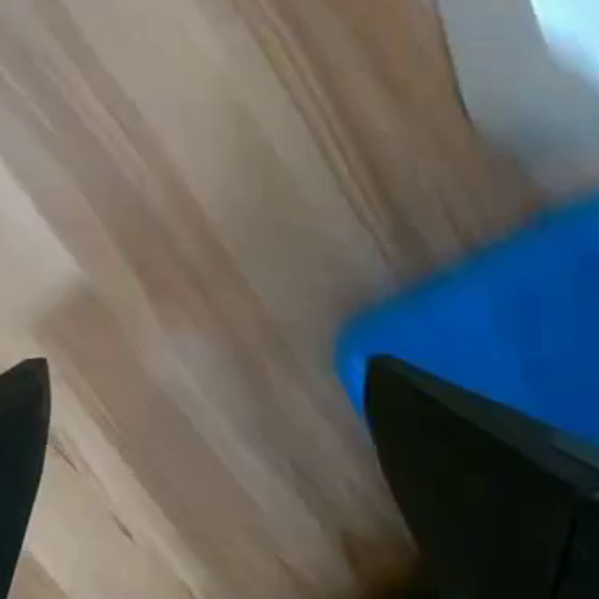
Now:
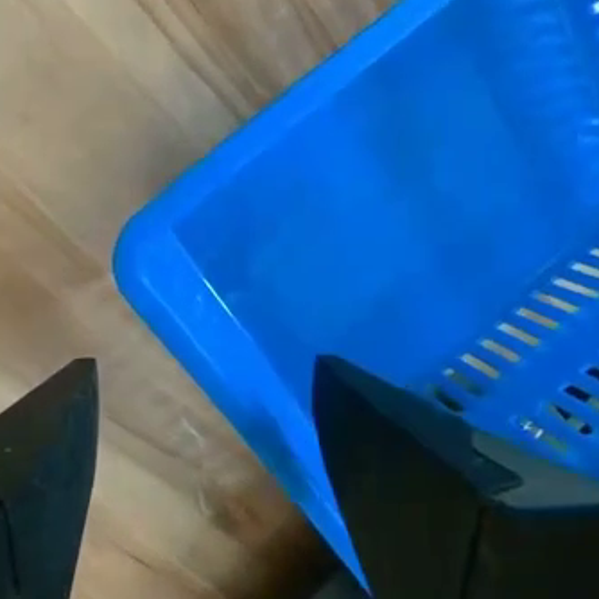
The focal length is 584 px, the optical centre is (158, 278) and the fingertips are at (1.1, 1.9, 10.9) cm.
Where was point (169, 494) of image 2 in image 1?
[318, 529]
